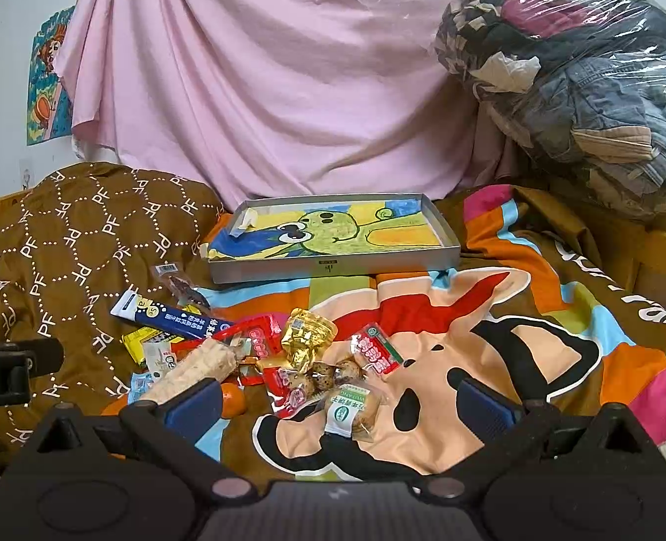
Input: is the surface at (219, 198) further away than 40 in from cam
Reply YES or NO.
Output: NO.
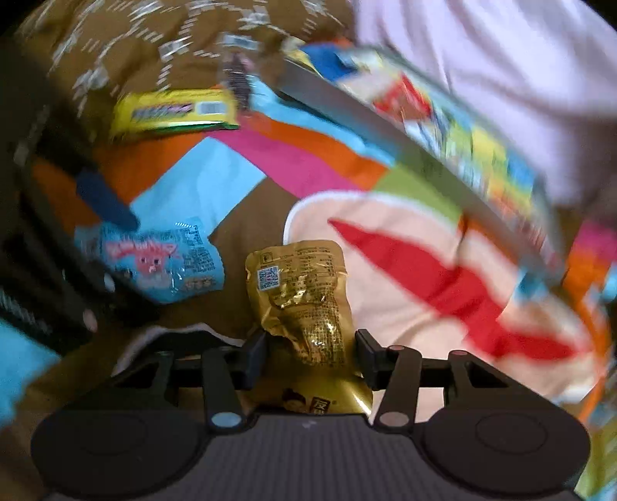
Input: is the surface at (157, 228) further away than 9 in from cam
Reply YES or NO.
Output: NO.
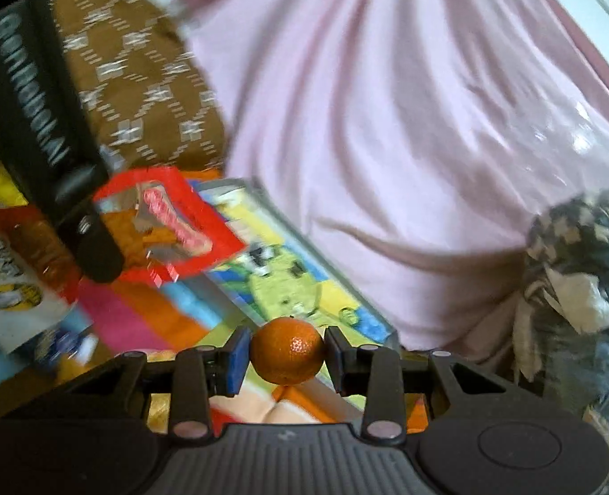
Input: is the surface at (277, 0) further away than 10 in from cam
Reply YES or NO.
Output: YES.
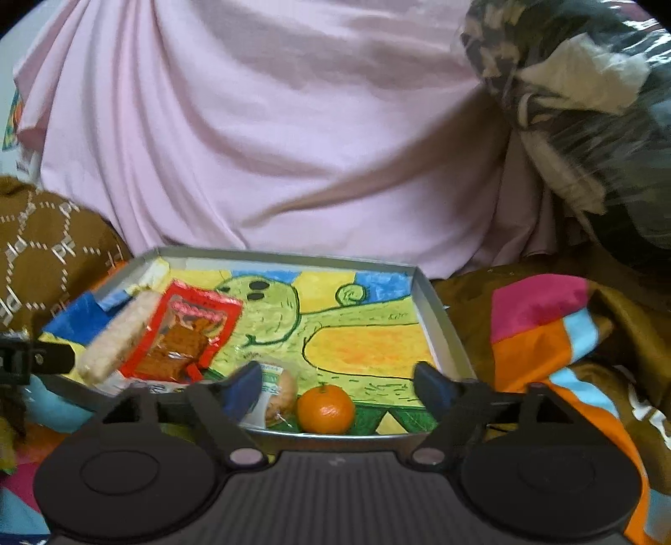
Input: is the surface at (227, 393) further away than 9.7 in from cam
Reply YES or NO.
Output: NO.
